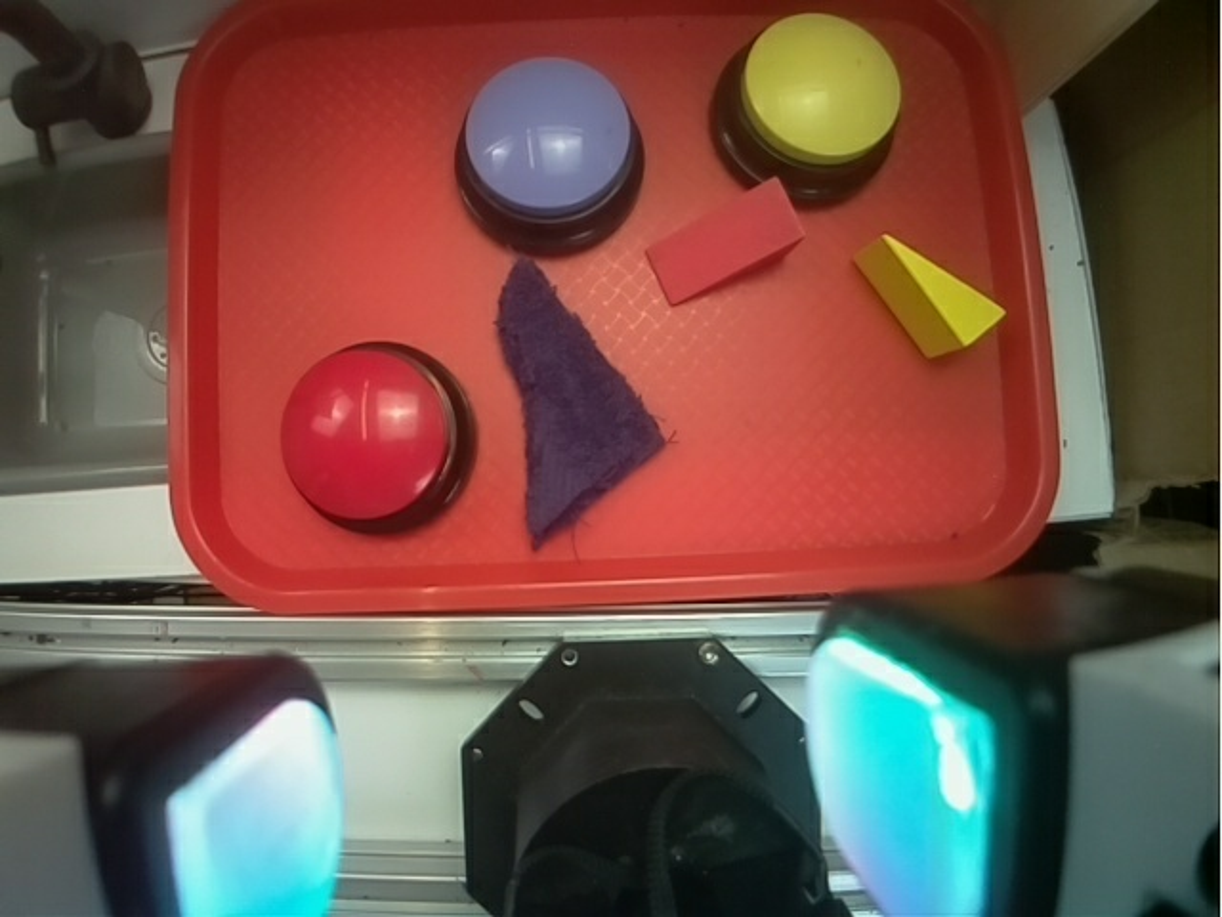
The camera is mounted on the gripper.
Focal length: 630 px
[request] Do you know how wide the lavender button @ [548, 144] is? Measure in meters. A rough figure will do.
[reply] 0.07 m
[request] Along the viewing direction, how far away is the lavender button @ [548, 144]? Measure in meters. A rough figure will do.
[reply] 0.26 m
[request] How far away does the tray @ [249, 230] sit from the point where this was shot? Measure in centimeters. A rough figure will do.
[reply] 29 cm
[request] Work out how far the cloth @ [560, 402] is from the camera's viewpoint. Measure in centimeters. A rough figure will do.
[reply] 28 cm
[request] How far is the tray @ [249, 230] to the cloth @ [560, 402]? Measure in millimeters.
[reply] 172 mm
